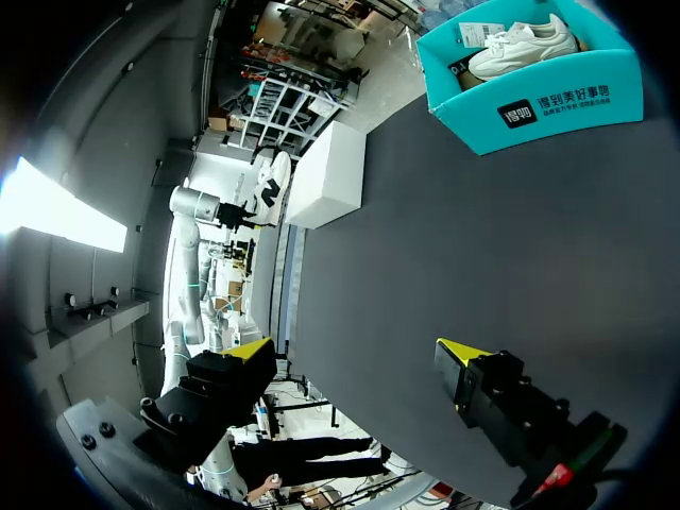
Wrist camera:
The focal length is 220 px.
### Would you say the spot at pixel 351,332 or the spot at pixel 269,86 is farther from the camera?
the spot at pixel 269,86

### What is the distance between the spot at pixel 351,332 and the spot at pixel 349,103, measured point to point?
roughly 3.35 m

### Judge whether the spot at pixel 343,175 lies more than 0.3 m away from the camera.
yep

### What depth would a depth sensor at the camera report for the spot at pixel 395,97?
roughly 1.92 m

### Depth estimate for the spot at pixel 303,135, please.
roughly 3.61 m

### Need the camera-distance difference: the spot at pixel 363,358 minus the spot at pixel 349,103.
roughly -2.19 m

